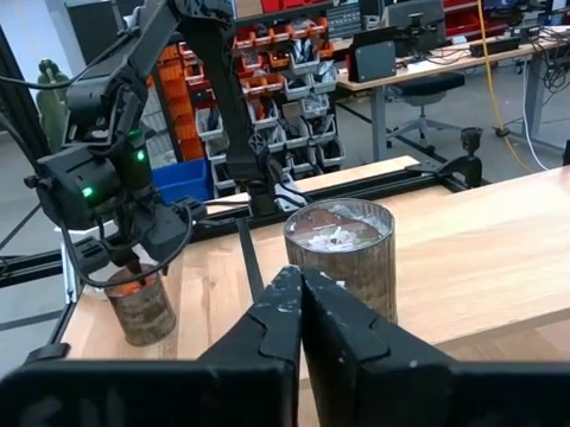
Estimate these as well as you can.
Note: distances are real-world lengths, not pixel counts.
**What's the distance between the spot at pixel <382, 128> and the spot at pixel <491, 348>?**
Approximately 2.54 meters.

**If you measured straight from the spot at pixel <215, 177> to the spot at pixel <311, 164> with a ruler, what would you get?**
It comes to 0.61 meters.

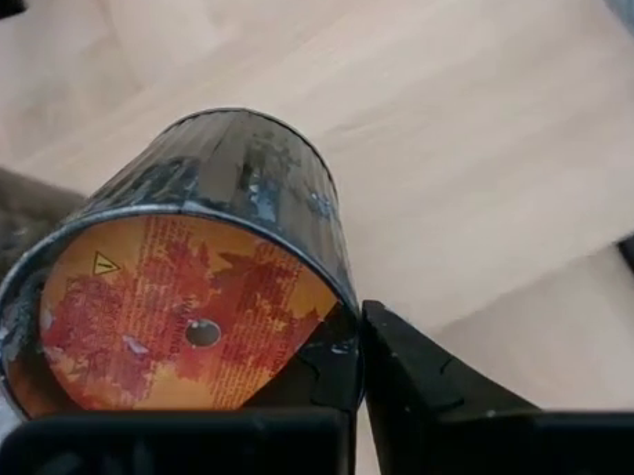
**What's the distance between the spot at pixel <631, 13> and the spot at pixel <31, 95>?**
Approximately 0.49 meters.

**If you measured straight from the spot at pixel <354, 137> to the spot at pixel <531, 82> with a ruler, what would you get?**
It comes to 0.09 meters.

